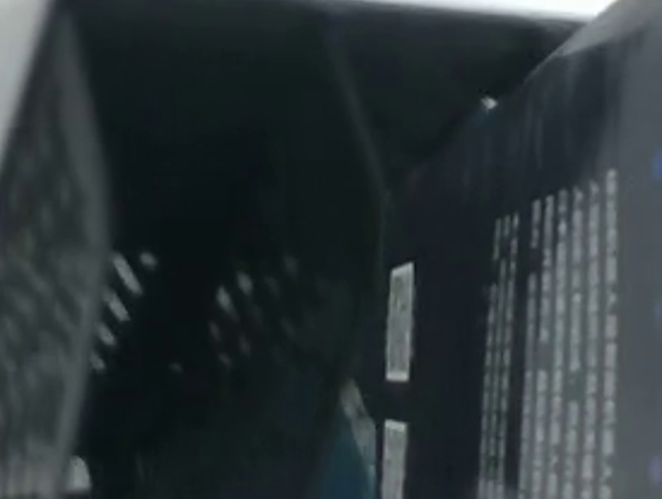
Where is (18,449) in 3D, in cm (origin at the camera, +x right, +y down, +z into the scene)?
(-10.2, 6.6, 47.3)

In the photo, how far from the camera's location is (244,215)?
1.741 feet

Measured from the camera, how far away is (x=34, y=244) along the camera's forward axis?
0.461 meters

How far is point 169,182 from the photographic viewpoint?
0.523 meters

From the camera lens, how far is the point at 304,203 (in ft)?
1.607

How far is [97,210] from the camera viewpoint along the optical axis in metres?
0.405

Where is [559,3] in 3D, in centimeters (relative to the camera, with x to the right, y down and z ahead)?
(7.9, -8.5, 50.7)

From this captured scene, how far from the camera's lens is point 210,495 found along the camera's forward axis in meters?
0.550

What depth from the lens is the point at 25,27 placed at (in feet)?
1.488

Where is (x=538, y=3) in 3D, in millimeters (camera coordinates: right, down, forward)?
(71, -84, 504)

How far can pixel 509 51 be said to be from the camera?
1.640ft

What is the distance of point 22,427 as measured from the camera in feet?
1.544

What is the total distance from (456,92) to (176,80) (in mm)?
96

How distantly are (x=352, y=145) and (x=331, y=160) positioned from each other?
0.014 m
